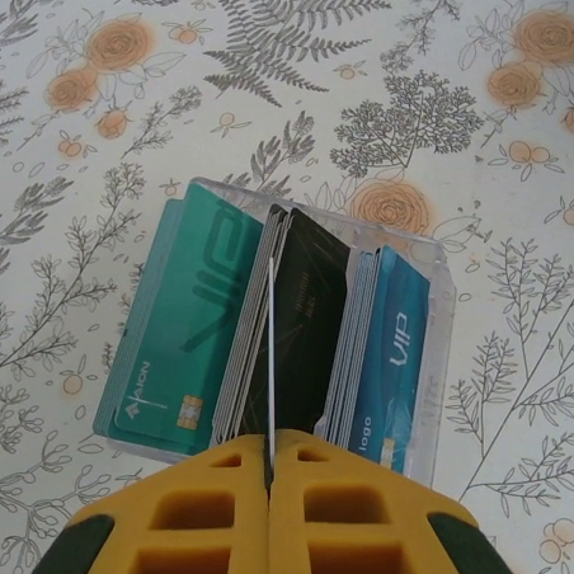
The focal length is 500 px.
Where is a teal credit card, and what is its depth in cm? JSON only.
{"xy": [165, 409], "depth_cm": 16.8}
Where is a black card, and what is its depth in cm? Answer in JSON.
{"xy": [311, 280], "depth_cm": 19.0}
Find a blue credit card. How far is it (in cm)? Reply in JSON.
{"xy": [387, 384], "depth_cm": 19.0}
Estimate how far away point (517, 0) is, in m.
0.292
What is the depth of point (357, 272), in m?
0.189
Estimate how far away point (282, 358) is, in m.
0.177
